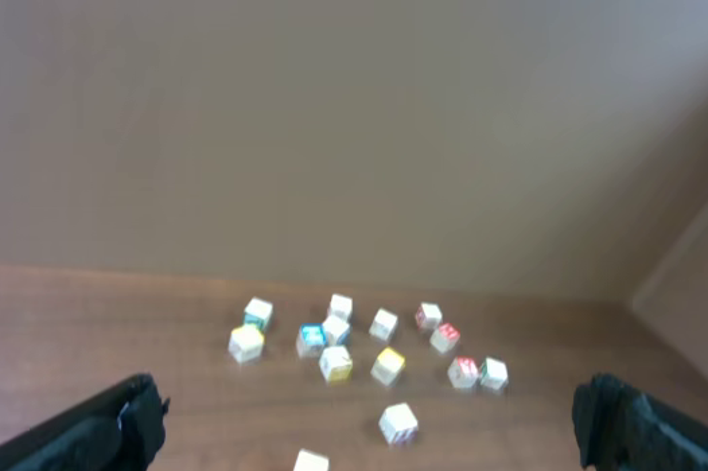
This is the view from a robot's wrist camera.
To land the fingertips on the pale wooden cube seen at (312, 463), translate the gripper 6.1 cm to the left, 30.7 cm down and 21.5 cm forward.
